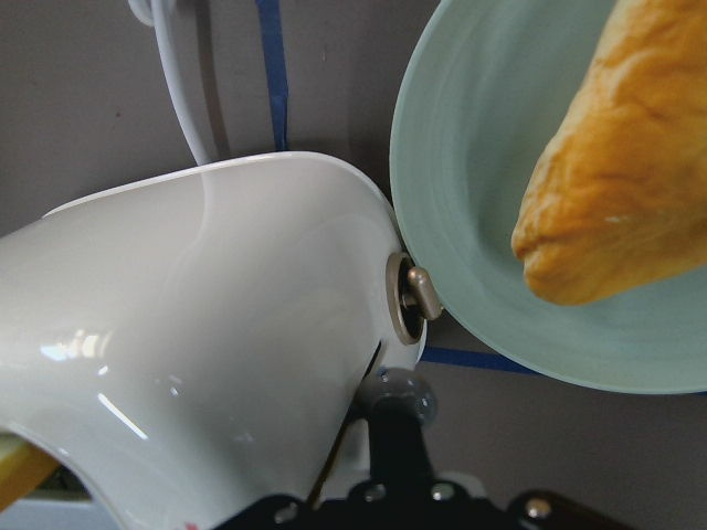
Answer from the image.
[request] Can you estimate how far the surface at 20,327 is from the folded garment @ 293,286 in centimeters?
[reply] I can't tell, because I don't see any folded garment.
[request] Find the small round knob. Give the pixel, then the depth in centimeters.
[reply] 415,293, 20.9 cm
